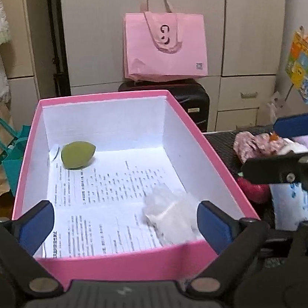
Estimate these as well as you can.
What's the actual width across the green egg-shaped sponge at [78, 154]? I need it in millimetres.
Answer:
54
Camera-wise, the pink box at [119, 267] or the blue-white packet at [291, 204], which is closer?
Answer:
pink box
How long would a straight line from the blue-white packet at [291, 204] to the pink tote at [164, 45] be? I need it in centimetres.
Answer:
82.3
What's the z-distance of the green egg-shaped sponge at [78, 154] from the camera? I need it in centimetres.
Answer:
43.7
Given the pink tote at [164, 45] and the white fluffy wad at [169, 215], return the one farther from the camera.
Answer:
pink tote
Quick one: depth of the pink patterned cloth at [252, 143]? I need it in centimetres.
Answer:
41.5
